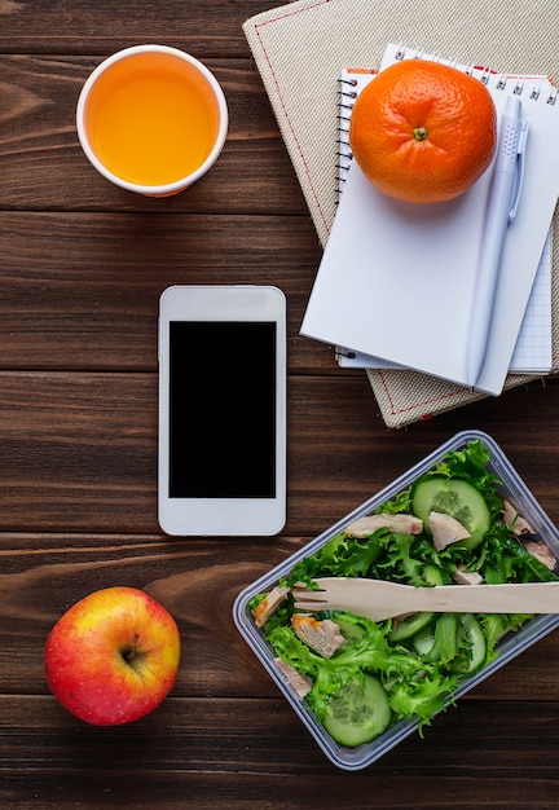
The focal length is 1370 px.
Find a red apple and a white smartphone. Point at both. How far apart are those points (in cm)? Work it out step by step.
Red apple: pixel (113, 656), depth ≈ 65.2 cm
White smartphone: pixel (223, 412), depth ≈ 68.6 cm
Gap in the image plane ≈ 12.6 cm
Depth gap = 68.6 - 65.2 = 3.4 cm
Straight-line distance = sqrt(gap in the image plane^2 + depth gap^2) = sqrt(12.6^2 + 3.4^2) = 13.1 cm
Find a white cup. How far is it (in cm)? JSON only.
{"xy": [152, 119], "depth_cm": 64.8}
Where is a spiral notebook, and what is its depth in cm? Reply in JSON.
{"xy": [540, 293], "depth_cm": 66.4}
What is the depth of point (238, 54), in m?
0.68
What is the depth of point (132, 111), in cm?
64.8
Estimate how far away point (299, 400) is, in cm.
68.9
